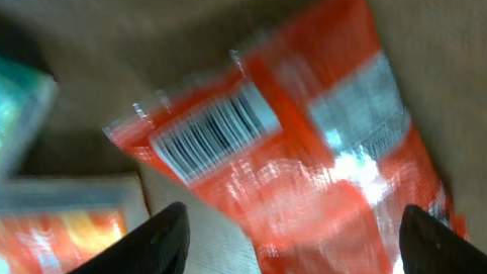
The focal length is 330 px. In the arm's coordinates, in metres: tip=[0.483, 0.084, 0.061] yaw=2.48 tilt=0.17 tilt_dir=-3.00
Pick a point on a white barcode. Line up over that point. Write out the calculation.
White barcode: pixel (222, 128)
Going straight down, the gripper lands at: (282, 163)
Offset right in the picture ~ -0.022 m
Offset up in the picture ~ 0.016 m
Picture right, in the arm's axes = (cos(yaw), sin(yaw)) = (cos(2.48), sin(2.48)) = (-0.789, 0.614)
Picture up, in the arm's axes = (-sin(yaw), cos(yaw)) = (-0.614, -0.789)
Move = offset right * picture right + offset up * picture up = -0.022 * (-0.789, 0.614) + 0.016 * (-0.614, -0.789) = (0.008, -0.026) m
Goal = tip + move = (0.483, 0.084) + (0.008, -0.026) = (0.491, 0.058) m
Distance to move = sqrt(0.008**2 + (-0.026)**2) = 0.027 m
Lined up before moving (within 0.02 m)? 0.027 >= 0.02, so no
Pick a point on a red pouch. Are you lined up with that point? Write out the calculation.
Red pouch: pixel (288, 141)
Going straight down, the gripper lands at: (282, 163)
Offset right in the picture ~ 0.002 m
Offset up in the picture ~ 0.009 m
Picture right, in the arm's axes = (cos(yaw), sin(yaw)) = (cos(2.48), sin(2.48)) = (-0.789, 0.614)
Picture up, in the arm's axes = (-sin(yaw), cos(yaw)) = (-0.614, -0.789)
Move = offset right * picture right + offset up * picture up = 0.002 * (-0.789, 0.614) + 0.009 * (-0.614, -0.789) = (-0.007, -0.006) m
Goal = tip + move = (0.483, 0.084) + (-0.007, -0.006) = (0.476, 0.078) m
Distance to move = sqrt((-0.007)**2 + (-0.006)**2) = 0.009 m
Lined up (within 0.02 m)? 0.009 < 0.02, so yes
